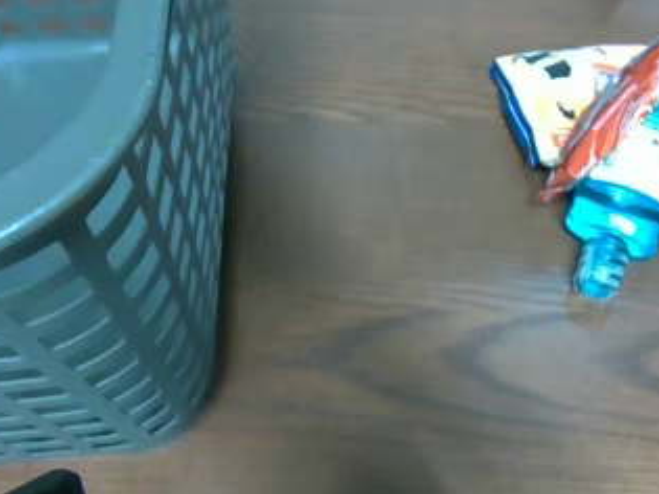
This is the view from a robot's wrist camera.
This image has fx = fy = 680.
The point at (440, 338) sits 45 cm from the camera.
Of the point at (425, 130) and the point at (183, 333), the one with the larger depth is the point at (425, 130).
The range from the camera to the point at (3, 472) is 43 cm.
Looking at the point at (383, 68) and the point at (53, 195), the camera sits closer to the point at (53, 195).
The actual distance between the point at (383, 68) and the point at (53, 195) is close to 46 cm.
